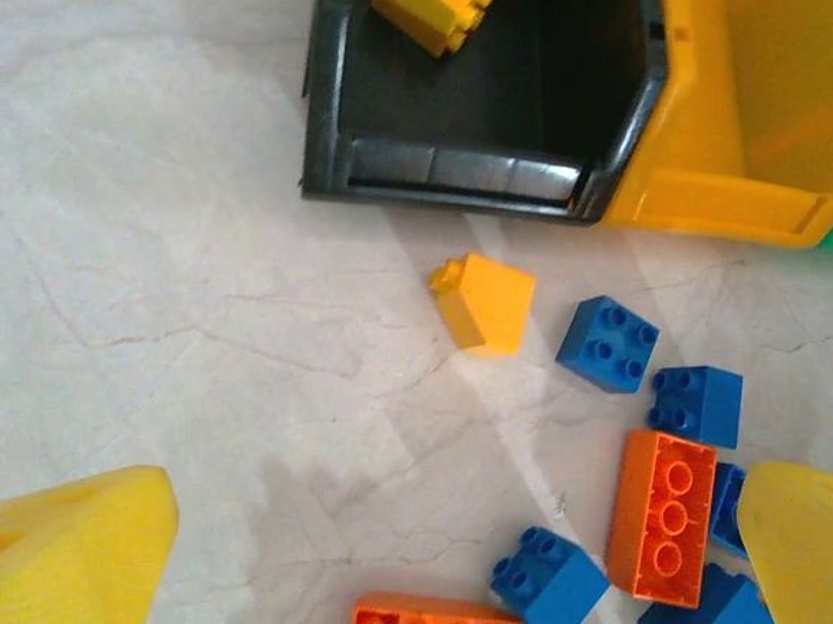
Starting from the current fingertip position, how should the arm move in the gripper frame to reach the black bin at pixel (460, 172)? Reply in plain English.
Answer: It needs 3mm to the right, 17mm up and 137mm forward.
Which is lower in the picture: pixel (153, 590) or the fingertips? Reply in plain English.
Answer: In the picture, pixel (153, 590) appears lower than the fingertips.
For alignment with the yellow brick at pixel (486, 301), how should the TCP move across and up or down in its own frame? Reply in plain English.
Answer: To line the gripper up with the yellow brick at pixel (486, 301) in its own frame, it should move 12mm to the right and 26mm down.
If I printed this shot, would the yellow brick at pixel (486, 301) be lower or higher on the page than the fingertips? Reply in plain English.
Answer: In the shot, the yellow brick at pixel (486, 301) appears higher than the fingertips.
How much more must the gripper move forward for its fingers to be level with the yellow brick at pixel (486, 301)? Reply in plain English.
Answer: 117mm in the pointing direction.
